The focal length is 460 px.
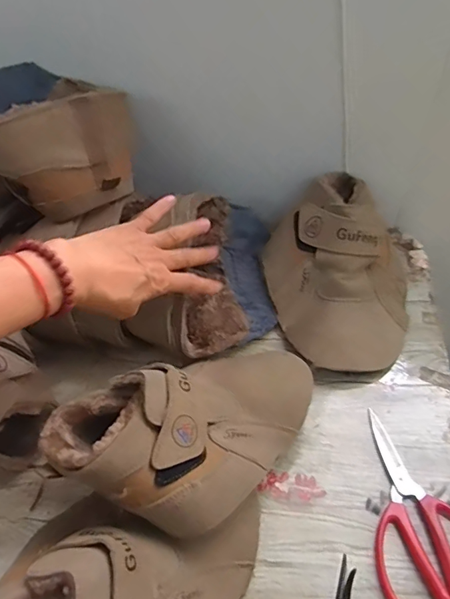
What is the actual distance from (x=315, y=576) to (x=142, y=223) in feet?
1.171

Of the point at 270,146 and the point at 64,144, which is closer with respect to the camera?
the point at 64,144

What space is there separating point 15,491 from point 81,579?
189mm

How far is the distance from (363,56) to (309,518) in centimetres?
49.4

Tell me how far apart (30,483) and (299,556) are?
0.872 ft

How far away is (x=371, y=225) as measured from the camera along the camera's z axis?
541 mm

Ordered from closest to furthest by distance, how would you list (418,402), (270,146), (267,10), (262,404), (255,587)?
(255,587)
(262,404)
(418,402)
(267,10)
(270,146)

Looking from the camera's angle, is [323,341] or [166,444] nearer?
[166,444]

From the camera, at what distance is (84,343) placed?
529mm

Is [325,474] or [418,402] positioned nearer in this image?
[325,474]

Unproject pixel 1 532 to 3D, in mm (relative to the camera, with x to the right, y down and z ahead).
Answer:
(-207, 216, 417)

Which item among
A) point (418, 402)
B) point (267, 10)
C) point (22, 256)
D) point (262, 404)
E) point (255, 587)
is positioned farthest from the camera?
point (267, 10)

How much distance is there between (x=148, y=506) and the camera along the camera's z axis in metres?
0.344

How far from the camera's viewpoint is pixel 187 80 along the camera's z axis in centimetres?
66.5

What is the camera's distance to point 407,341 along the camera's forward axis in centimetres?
54.7

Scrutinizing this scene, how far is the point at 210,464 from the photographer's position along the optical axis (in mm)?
375

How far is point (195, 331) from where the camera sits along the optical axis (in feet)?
1.703

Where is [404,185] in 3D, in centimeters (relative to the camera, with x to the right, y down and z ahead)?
(29.8, -18.9, 76.2)

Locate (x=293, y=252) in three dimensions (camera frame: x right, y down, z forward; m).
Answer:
(0.084, -0.057, 0.560)

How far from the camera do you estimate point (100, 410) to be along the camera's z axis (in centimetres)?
37.4

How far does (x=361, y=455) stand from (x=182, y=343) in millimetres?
220

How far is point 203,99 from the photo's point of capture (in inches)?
26.51

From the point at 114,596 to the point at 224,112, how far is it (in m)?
0.605
